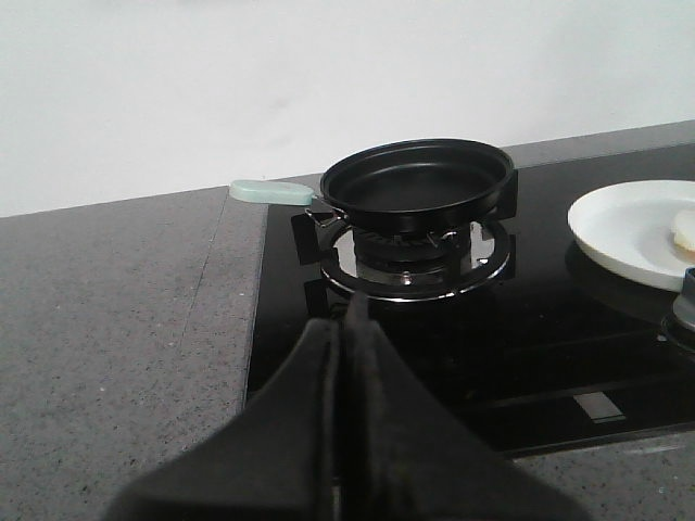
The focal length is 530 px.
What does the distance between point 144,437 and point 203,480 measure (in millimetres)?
333

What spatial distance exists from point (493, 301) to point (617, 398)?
0.122 meters

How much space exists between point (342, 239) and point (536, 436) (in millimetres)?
270

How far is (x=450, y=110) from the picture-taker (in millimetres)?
740

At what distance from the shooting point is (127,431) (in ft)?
1.165

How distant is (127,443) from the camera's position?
346 mm

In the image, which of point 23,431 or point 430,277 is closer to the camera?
point 23,431

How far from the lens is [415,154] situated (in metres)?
0.537

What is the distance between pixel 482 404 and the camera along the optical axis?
333mm

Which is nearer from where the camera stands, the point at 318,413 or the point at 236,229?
the point at 318,413

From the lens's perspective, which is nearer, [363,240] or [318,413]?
[318,413]

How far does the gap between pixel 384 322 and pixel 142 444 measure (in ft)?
0.619

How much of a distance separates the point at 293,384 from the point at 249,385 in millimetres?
310

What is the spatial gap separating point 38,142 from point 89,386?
0.437 m

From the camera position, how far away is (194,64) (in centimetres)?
67.9

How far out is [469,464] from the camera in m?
0.061

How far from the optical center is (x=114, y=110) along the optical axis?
69.4cm

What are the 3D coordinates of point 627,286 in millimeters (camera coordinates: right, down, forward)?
(221, 39, 426)

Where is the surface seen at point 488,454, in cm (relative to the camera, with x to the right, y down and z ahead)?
(1.7, 2.6, 6.4)

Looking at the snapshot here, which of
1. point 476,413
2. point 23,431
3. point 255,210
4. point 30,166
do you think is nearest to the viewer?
point 476,413

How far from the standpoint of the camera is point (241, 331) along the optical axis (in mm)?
440

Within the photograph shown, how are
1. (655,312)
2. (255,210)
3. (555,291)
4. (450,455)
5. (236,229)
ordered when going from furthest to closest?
(255,210) > (236,229) > (555,291) > (655,312) > (450,455)

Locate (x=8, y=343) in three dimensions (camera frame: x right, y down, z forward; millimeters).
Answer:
(-295, 93, 465)
